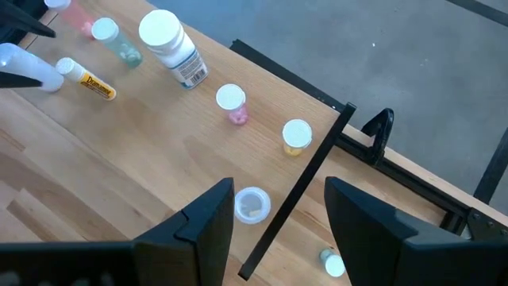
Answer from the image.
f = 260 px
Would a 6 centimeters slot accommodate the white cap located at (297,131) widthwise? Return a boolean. true
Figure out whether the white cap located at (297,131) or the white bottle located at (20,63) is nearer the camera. The white cap.
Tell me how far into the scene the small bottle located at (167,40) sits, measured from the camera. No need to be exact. I'd say 24 centimeters.
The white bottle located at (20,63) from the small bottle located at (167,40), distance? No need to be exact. The distance is about 18 centimeters.
